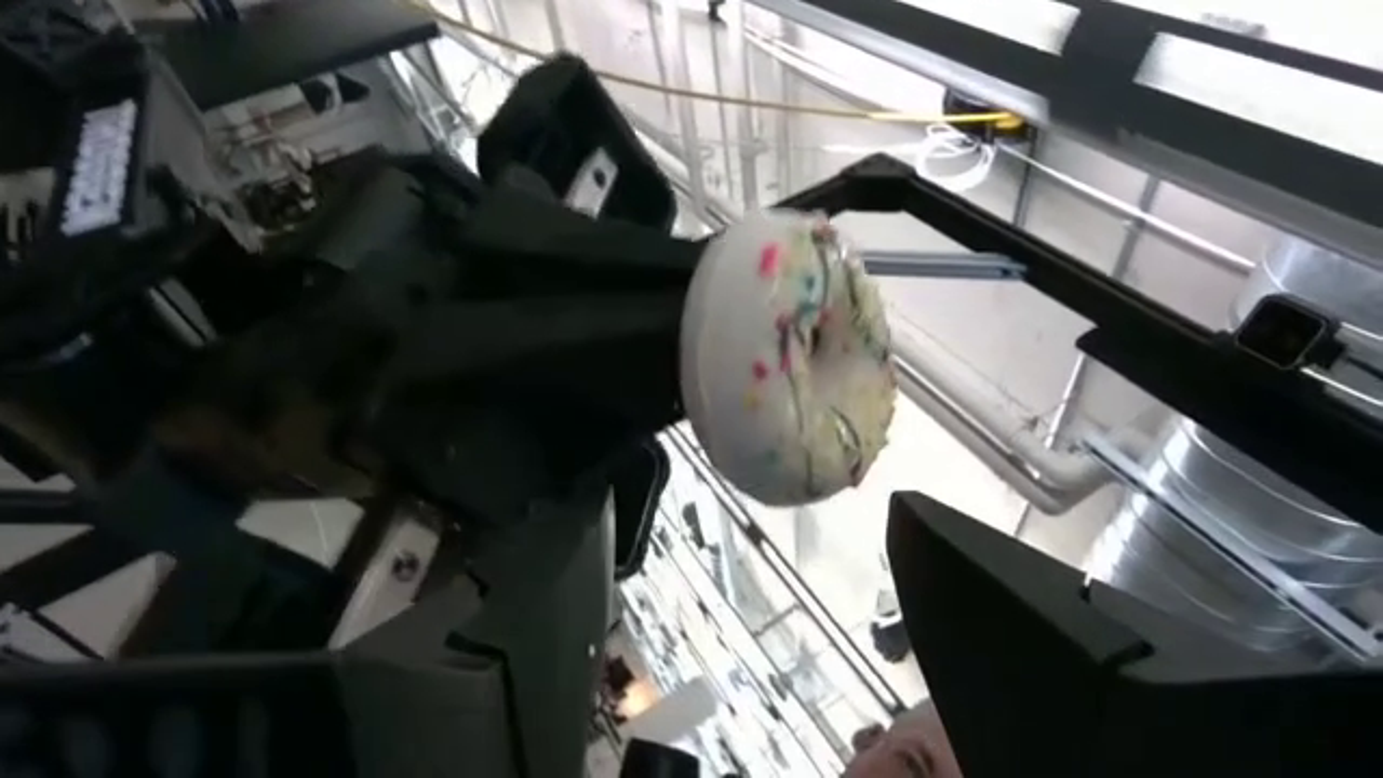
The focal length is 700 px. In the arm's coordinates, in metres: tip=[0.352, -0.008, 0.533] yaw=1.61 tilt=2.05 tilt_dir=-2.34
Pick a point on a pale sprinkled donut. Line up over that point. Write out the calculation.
Pale sprinkled donut: at (789, 385)
Spot straight below the gripper: (762, 517)
Offset right in the picture ≈ -0.013 m, ignoring height (the point only appears right of the landing spot because of the viewpoint)
Offset up in the picture ≈ -0.006 m, ignoring height (the point only appears above the landing spot because of the viewpoint)
Picture right, in the arm's axes = (cos(yaw), sin(yaw)) = (cos(1.61), sin(1.61)) = (-0.039, 0.999)
Picture up, in the arm's axes = (-sin(yaw), cos(yaw)) = (-0.999, -0.039)
Move = offset right × picture right + offset up × picture up = -0.013 × (-0.039, 0.999) + (-0.006) × (-0.999, -0.039) = (0.007, -0.013) m
Target = tip + move = (0.352, -0.008) + (0.007, -0.013) = (0.359, -0.021) m
Distance to move = √(0.007² + (-0.013)²) = 0.015 m
Lined up already (within 0.02 m)? 0.015 < 0.02, so yes
